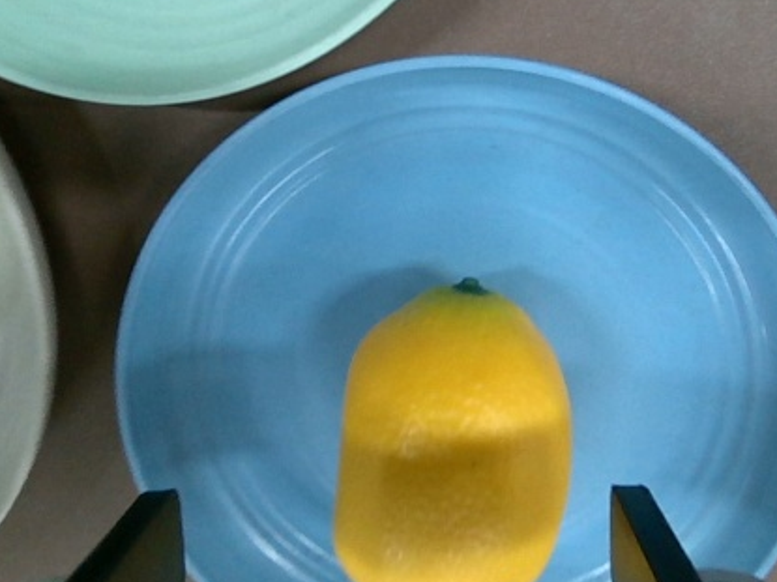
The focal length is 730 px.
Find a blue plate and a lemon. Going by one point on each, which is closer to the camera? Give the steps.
Blue plate: at (665, 272), depth ~ 20.1 cm
Lemon: at (452, 448), depth ~ 16.3 cm
Compare the depths: 16.3 < 20.1
Closer to the camera: lemon
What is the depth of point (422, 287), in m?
0.212
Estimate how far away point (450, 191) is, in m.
0.203
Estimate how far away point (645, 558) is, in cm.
12.2
